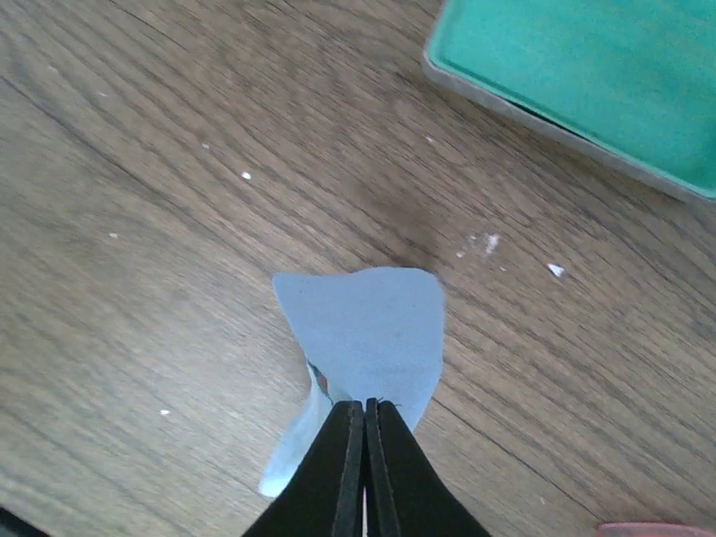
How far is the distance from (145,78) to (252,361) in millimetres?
149

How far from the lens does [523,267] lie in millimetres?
225

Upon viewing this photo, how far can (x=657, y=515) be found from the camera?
24.1 cm

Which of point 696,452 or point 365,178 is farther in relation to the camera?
point 696,452

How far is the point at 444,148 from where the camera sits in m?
0.218

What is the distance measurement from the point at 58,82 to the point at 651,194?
301mm

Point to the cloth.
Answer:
(369, 324)

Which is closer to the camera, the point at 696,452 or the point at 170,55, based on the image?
the point at 170,55

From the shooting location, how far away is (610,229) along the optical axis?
0.738 feet

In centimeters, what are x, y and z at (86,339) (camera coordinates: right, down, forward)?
(-13.7, 3.6, 22.0)

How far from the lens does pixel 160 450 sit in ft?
0.746

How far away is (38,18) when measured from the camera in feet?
0.673

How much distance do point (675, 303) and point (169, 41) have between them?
0.952ft

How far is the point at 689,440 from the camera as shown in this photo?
0.237 m

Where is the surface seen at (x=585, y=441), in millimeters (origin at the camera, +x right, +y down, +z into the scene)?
(125, 94, 235)

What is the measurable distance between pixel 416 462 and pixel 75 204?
21.8 centimetres

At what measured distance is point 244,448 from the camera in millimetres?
229
